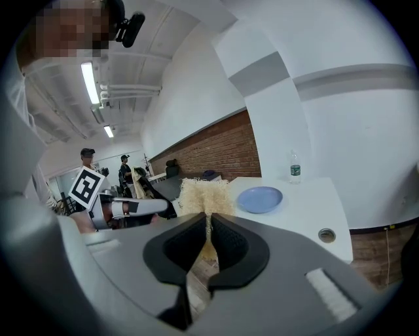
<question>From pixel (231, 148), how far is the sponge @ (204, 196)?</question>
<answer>1.147 m</answer>
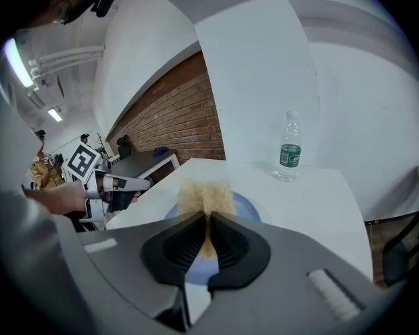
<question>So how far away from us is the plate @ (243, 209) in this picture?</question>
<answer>0.250 m</answer>
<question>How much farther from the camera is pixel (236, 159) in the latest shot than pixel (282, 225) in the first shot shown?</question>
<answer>0.208 m</answer>
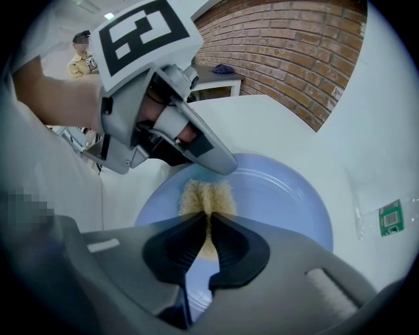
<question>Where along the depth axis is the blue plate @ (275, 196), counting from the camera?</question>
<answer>0.124 m</answer>
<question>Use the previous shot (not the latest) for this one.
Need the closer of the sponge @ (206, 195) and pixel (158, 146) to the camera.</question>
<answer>the sponge @ (206, 195)</answer>
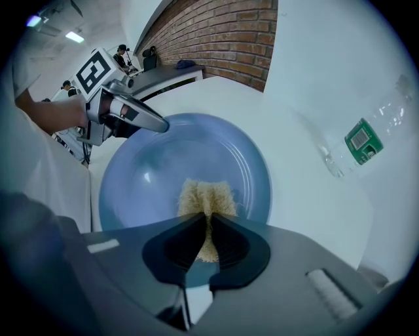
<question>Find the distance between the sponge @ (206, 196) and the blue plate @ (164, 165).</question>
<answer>0.097 m</answer>
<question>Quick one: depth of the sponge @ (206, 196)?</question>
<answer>0.116 m</answer>
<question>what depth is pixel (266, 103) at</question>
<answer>0.245 m</answer>
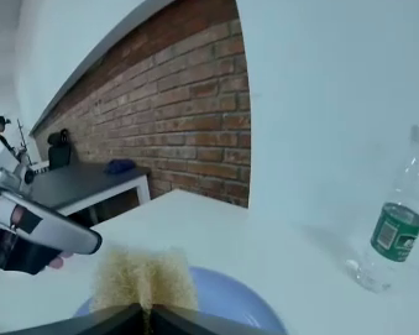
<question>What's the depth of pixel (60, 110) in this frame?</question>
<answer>1.684 m</answer>
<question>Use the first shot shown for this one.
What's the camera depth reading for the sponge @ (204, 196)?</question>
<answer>0.112 m</answer>
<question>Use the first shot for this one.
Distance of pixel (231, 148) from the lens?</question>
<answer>1.202 m</answer>
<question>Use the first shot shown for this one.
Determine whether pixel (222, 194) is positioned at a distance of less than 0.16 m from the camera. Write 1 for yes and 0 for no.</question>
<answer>1</answer>
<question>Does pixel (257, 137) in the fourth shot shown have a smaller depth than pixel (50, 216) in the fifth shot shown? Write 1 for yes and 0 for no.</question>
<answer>0</answer>
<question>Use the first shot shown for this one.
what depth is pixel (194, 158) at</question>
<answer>1.817 m</answer>
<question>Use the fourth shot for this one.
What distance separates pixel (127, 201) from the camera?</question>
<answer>0.132 m</answer>
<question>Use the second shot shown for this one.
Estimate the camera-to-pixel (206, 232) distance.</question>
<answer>0.105 m</answer>
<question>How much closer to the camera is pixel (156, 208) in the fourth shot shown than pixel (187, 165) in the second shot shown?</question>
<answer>0.467 m</answer>
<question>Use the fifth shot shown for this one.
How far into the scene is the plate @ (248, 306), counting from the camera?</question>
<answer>0.194 m</answer>
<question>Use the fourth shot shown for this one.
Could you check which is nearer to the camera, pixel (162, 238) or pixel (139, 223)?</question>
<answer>pixel (162, 238)</answer>
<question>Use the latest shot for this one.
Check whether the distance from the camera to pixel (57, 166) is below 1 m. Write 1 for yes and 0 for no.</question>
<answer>0</answer>
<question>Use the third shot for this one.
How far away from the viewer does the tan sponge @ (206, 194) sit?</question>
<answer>0.120 m</answer>
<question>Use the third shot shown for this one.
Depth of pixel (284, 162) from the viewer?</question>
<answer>0.165 m</answer>
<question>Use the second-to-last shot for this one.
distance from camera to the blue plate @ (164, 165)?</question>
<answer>0.165 m</answer>
